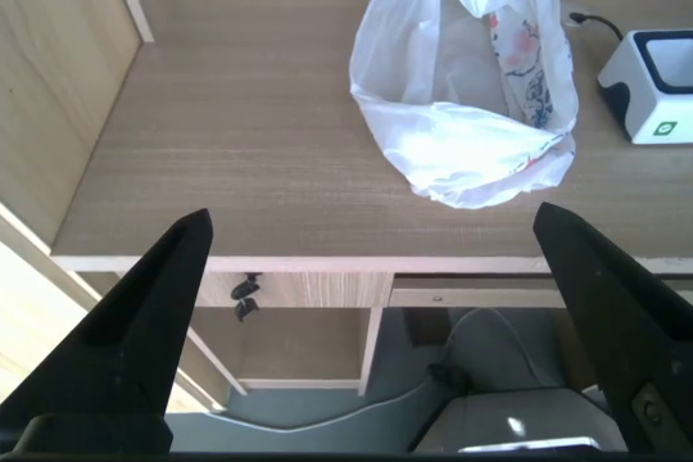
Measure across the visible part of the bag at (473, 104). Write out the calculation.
Physical size ≈ 20.2 cm
Edges: (359, 104), (578, 104)
Size in the image = 578 - 359 = 219 px
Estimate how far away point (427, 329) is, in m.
1.057
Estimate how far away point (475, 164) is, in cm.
37.0
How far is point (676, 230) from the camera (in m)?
0.395
